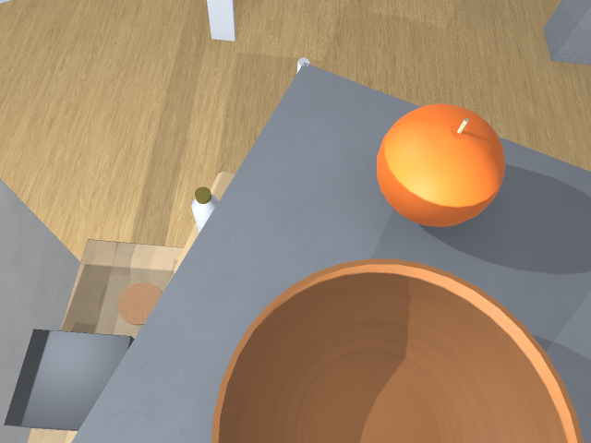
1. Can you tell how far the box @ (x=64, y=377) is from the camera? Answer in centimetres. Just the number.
76
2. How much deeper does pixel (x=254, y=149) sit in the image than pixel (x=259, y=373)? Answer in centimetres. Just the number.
9
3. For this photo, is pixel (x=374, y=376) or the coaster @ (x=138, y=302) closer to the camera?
pixel (x=374, y=376)
